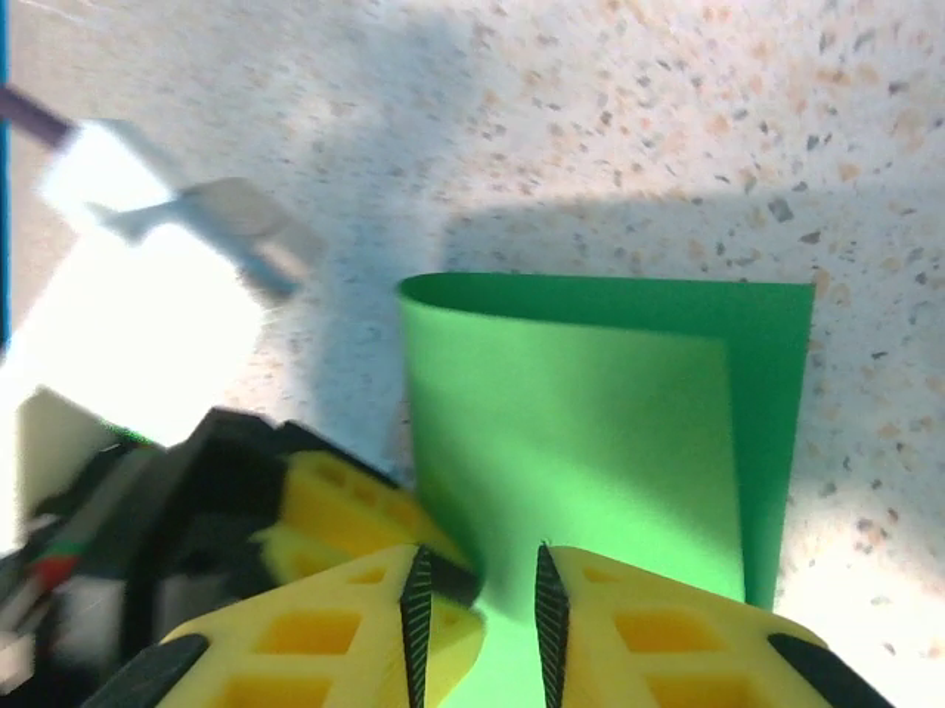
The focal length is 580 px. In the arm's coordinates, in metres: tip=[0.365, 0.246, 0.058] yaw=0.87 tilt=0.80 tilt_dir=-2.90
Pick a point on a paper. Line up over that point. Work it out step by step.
Paper: at (592, 428)
Going straight down, the gripper lands at: (610, 512)
Offset right in the picture: about -0.003 m
Offset up in the picture: about 0.019 m
Picture right, in the arm's axes = (cos(yaw), sin(yaw)) = (cos(0.87), sin(0.87)) = (0.645, 0.764)
Picture up, in the arm's axes = (-sin(yaw), cos(yaw)) = (-0.764, 0.645)
Move = offset right * picture right + offset up * picture up = -0.003 * (0.645, 0.764) + 0.019 * (-0.764, 0.645) = (-0.016, 0.010) m
Goal = tip + move = (0.365, 0.246) + (-0.016, 0.010) = (0.349, 0.256) m
Length of the move = sqrt((-0.016)^2 + 0.010^2) = 0.019 m
Lined up before the move (within 0.02 m)? 0.019 < 0.02, so yes
